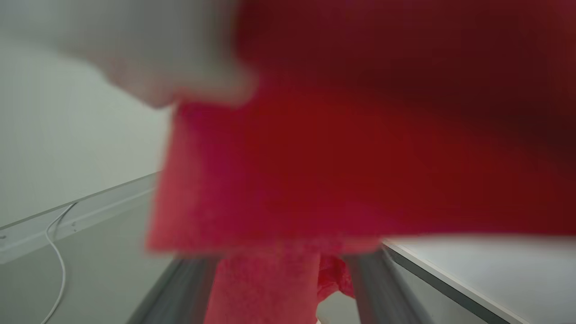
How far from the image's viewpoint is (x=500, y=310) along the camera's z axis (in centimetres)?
52.5

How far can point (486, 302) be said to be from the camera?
53.2 cm

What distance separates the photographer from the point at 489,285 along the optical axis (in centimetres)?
50.3
